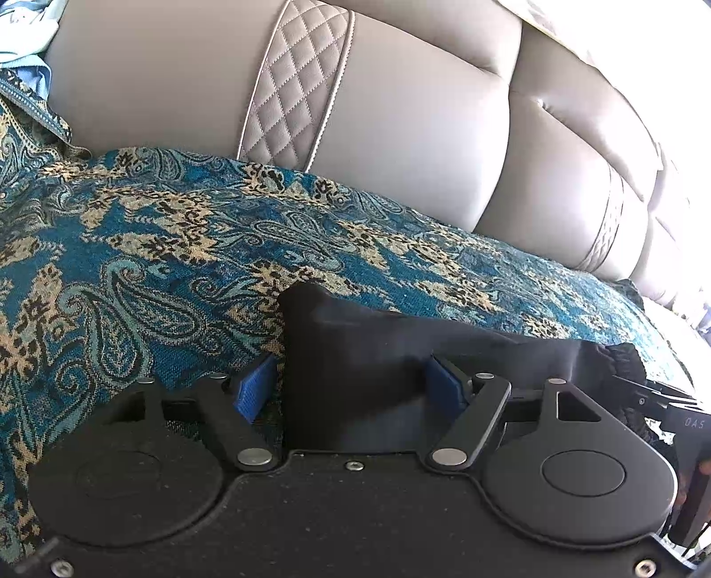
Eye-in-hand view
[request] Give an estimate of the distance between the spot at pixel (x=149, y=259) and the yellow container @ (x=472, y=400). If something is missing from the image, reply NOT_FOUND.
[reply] NOT_FOUND
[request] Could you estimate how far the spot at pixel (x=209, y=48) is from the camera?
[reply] Approximately 266 millimeters.
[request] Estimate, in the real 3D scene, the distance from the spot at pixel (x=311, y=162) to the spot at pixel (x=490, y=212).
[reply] Approximately 306 millimeters.
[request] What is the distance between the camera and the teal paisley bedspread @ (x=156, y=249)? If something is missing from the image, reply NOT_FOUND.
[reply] Approximately 190 millimeters.
